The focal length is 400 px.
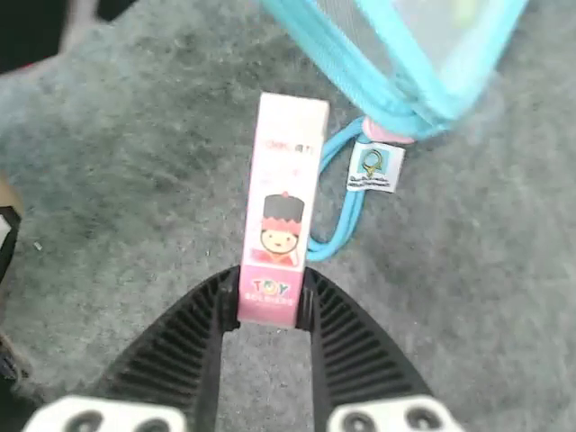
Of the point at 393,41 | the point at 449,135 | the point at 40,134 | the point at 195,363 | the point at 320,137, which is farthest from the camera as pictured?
the point at 449,135

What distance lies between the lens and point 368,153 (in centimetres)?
22.7

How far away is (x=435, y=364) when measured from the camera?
250 millimetres

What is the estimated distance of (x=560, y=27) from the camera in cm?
25.1

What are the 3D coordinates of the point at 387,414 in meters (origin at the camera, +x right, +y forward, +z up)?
(0.016, 0.074, -0.036)

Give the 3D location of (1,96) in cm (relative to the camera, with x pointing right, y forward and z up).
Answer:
(-15.5, 21.3, 6.3)

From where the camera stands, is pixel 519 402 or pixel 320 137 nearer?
pixel 320 137

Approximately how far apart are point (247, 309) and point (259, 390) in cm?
14.2

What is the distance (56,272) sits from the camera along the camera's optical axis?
0.224m

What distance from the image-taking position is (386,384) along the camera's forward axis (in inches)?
3.32

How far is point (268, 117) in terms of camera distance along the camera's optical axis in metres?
0.110

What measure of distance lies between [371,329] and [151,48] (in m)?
0.194

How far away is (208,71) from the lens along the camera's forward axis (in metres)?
0.224

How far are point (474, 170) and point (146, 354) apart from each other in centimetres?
21.9

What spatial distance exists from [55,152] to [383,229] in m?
0.188

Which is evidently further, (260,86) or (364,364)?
(260,86)

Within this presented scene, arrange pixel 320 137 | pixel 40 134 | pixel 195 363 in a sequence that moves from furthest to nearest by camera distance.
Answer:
pixel 40 134, pixel 320 137, pixel 195 363

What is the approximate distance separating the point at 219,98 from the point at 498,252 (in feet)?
0.623

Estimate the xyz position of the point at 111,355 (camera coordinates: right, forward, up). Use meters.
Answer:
(-0.105, 0.230, -0.078)

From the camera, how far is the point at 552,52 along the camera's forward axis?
0.823 feet

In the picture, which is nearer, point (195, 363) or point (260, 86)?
point (195, 363)

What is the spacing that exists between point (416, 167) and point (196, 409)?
0.199 meters

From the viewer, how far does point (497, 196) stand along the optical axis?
24.9cm
